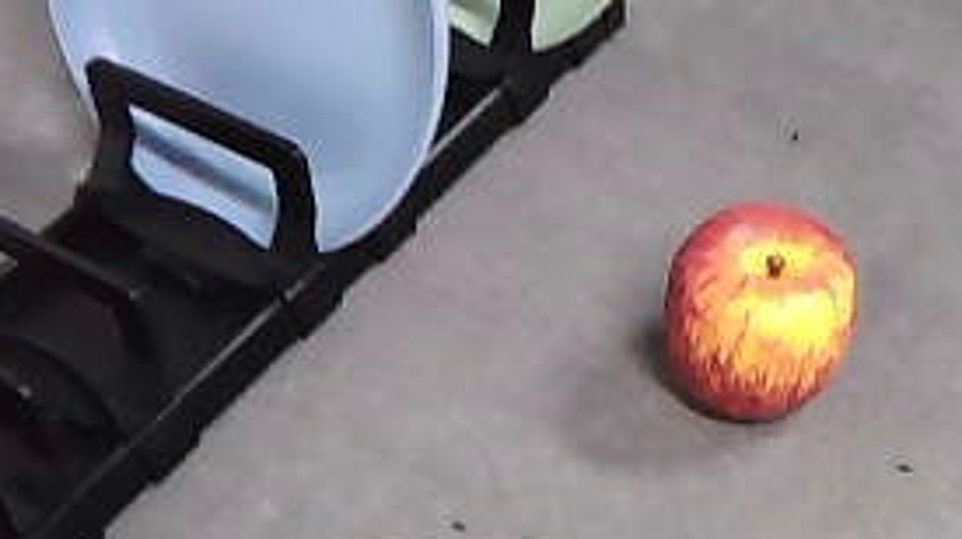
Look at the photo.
Laying a cloth over one half of the frame, right or left, which half leaves the apple covered? Answer: right
If a grasp were aimed at the exact centre of this view, on which side of the gripper would the apple be, left or right? Answer: right
